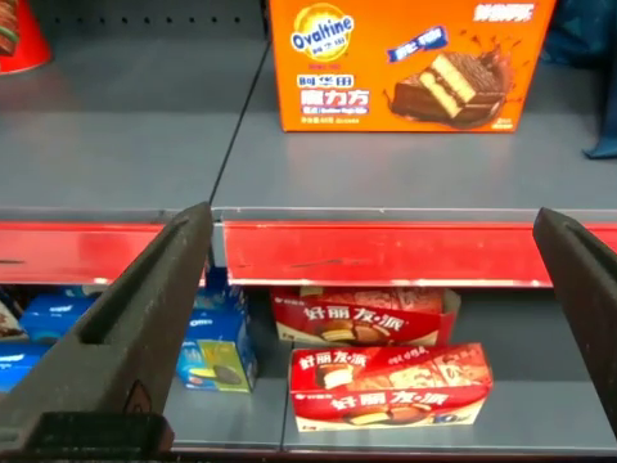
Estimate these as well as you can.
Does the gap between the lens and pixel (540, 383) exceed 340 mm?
Yes.

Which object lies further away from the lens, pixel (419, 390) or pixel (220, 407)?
Pixel (220, 407).

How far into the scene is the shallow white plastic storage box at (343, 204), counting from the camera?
No shallow white plastic storage box visible.

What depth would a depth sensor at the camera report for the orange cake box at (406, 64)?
Roughly 275 mm.

